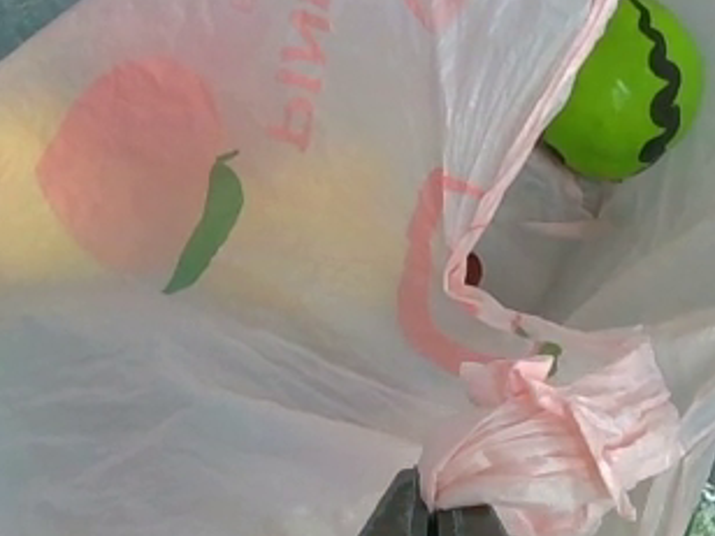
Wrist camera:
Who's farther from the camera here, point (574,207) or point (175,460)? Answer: point (574,207)
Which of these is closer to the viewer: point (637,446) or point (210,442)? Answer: point (637,446)
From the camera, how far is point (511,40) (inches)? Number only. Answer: 9.3
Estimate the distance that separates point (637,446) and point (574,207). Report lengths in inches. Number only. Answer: 12.4
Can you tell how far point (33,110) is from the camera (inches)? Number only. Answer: 12.7
